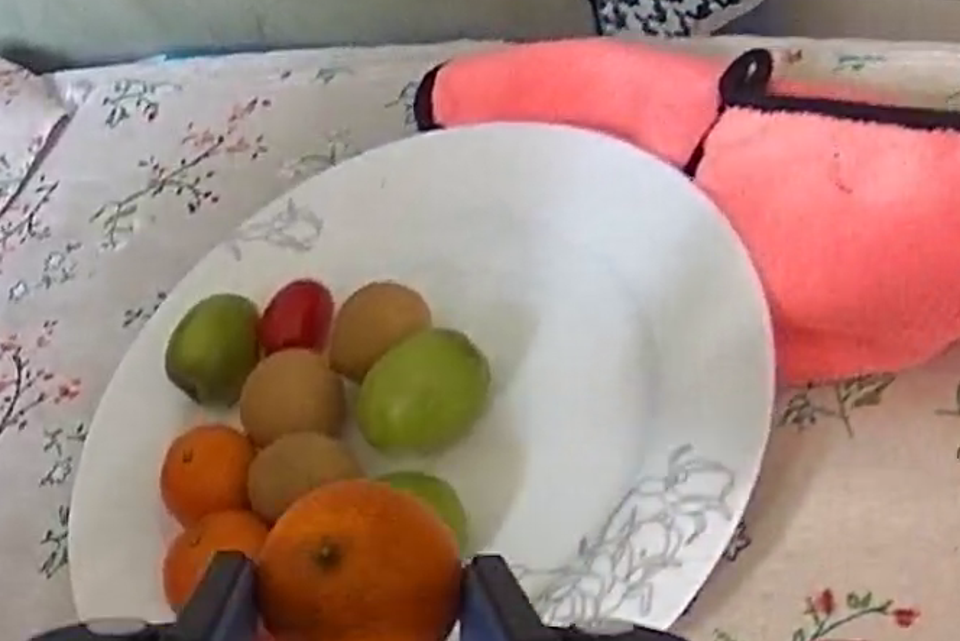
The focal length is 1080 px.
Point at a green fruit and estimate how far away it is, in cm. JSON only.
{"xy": [427, 388], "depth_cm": 27.0}
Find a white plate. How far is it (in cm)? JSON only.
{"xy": [612, 303], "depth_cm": 28.4}
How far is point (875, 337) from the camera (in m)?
0.238
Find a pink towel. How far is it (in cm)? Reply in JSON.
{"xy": [901, 232], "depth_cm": 23.3}
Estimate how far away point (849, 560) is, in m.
0.226
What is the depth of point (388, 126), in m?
0.397
